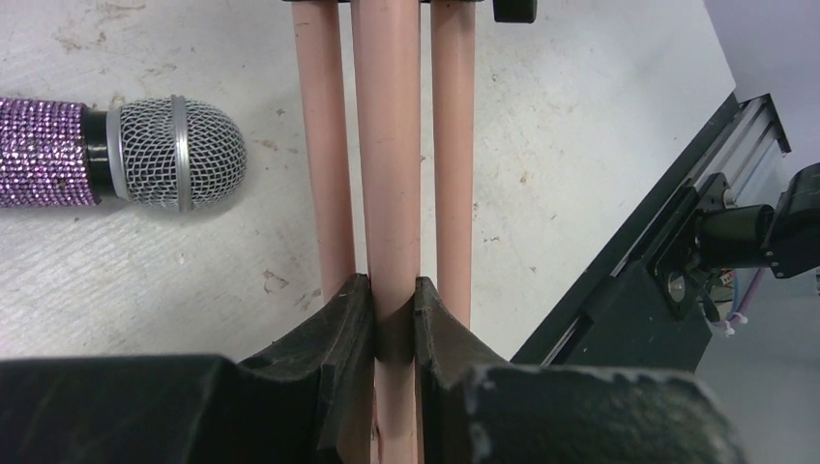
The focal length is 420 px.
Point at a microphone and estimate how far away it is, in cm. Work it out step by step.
Location: (152, 152)
Endpoints: (123, 105), (123, 198)
Size in pixels = 198 - 105 = 93 px
Real size ≈ 3.7 cm
Distance from the camera = focal length * real size / size in pixels = 420 * 3.7 / 93 = 16.7 cm
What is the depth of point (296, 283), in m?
0.230
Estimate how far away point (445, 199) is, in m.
0.148
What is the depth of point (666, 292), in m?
0.406
